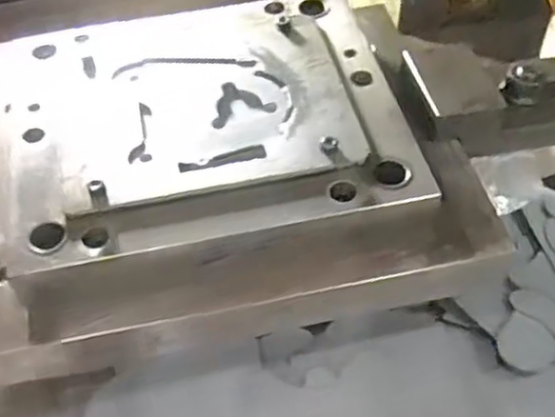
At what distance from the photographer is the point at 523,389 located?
58.6 cm

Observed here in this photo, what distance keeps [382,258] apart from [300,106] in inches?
5.60

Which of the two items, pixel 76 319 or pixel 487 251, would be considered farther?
pixel 487 251

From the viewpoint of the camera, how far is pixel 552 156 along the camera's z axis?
2.593 feet

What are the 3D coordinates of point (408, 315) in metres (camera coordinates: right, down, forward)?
(0.125, 0.102, 0.627)

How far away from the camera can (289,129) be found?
53.7cm

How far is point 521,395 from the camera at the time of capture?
58.3 cm

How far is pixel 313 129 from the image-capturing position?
532 millimetres

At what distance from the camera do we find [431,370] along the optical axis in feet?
1.920

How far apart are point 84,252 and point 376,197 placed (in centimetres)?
21.6

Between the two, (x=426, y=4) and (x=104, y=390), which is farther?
(x=426, y=4)

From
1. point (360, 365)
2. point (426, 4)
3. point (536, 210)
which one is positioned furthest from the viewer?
point (426, 4)

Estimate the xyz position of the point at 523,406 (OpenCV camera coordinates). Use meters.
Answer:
(0.216, 0.174, 0.579)

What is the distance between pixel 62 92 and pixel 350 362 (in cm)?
34.8

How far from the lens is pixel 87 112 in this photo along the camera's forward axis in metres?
0.556

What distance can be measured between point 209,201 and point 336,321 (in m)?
0.194

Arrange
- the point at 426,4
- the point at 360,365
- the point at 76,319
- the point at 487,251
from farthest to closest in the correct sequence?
the point at 426,4
the point at 360,365
the point at 487,251
the point at 76,319

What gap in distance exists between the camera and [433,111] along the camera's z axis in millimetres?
579

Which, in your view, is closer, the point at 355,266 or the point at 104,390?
the point at 355,266

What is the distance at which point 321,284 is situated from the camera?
515mm

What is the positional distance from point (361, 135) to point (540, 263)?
25.5cm

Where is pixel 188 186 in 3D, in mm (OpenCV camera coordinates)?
(-68, -17, 506)

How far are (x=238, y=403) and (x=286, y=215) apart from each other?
0.185 meters
